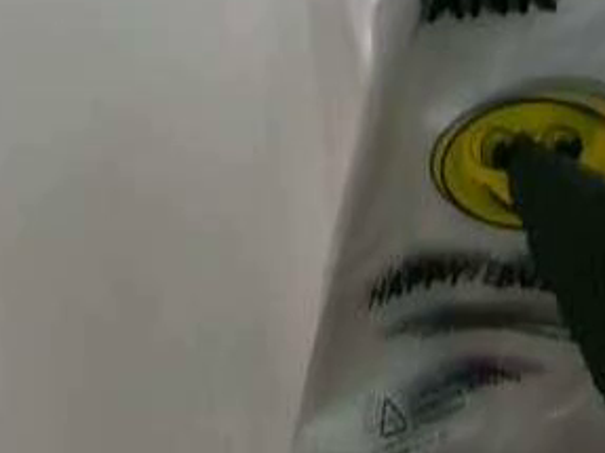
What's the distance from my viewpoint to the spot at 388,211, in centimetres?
43.8 centimeters.

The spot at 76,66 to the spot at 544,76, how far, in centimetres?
The distance is about 27.9 centimeters.

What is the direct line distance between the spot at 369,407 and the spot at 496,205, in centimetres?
About 12.3 centimeters apart.

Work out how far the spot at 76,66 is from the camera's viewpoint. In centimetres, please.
37.4 centimeters from the camera.

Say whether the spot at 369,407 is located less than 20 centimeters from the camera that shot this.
no

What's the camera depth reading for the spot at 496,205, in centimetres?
44.6 centimeters or so.

